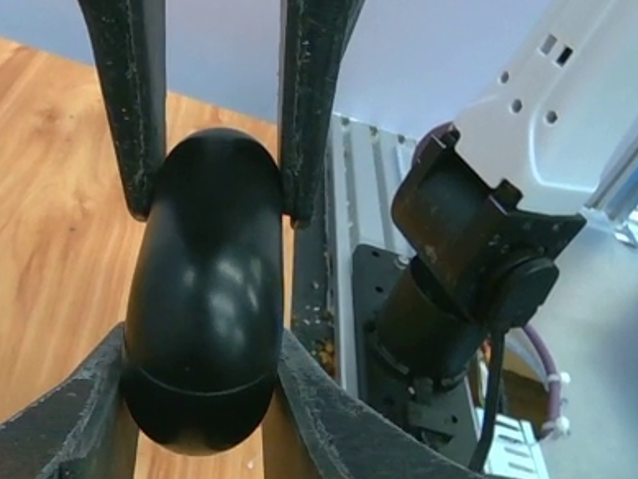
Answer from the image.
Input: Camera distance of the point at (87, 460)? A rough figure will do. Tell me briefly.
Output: Roughly 8 centimeters from the viewpoint.
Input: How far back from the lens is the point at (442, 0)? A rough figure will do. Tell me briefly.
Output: About 65 centimeters.
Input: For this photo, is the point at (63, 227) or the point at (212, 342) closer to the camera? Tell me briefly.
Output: That's the point at (212, 342).
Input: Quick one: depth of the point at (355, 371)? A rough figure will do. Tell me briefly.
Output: Depth: 44 centimeters.
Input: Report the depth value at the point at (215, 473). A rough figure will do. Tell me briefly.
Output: Estimated at 35 centimeters.
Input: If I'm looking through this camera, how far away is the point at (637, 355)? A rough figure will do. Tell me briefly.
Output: 58 centimeters or so.
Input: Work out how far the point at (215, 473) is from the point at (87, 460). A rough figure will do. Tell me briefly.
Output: Just about 29 centimeters.
